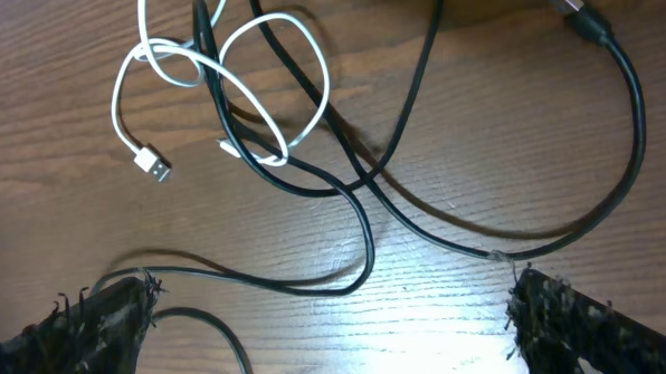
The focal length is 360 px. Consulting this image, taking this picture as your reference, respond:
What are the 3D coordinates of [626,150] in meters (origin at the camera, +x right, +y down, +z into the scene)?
(0.152, -0.019, 0.191)

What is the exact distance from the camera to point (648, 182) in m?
0.191

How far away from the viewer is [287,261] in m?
0.253

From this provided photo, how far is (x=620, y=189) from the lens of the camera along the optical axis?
0.635ft

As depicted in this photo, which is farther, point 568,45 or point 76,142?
point 76,142

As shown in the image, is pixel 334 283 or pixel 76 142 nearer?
pixel 334 283

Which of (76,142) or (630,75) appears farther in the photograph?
(76,142)

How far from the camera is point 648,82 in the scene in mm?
183

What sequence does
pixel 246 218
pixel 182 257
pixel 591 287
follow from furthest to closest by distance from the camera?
pixel 182 257
pixel 246 218
pixel 591 287

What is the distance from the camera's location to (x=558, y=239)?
20.7 cm

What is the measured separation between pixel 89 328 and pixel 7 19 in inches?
13.34

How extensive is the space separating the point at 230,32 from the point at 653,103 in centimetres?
24.0

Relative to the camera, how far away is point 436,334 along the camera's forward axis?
0.235 meters

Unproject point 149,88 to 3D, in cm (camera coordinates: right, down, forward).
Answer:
(-13.3, -7.1, 25.6)

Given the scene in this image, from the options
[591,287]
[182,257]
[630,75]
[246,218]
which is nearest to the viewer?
[630,75]

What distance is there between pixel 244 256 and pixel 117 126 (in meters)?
0.136

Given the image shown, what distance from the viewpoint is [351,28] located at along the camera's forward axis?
214 millimetres

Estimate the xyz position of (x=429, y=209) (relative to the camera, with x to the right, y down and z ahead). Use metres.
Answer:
(0.058, 0.013, 0.222)

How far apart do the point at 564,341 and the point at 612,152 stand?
163 millimetres

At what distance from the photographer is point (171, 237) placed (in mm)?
275

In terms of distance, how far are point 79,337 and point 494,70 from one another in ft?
0.692

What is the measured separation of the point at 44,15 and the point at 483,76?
0.321m

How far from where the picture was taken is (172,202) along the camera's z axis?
0.269m
